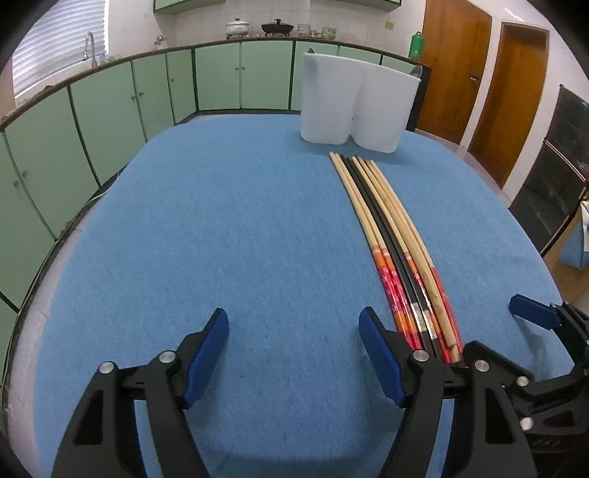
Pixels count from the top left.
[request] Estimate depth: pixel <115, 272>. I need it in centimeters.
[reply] From the viewpoint of this photo, pixel <115, 272> is 13.1 cm away.
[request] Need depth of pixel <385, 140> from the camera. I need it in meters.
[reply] The estimated depth of pixel <385, 140> from the camera is 0.276 m.
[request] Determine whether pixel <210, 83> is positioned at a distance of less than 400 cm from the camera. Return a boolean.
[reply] True
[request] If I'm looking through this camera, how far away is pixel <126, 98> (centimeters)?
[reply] Seen from the camera, pixel <126, 98> lies at a depth of 92.5 cm.
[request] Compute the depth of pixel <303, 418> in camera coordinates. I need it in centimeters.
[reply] The distance from the camera to pixel <303, 418> is 8.6 cm.
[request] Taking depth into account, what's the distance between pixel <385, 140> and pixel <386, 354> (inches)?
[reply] The estimated distance from pixel <386, 354> to pixel <385, 140> is 11.2 in.
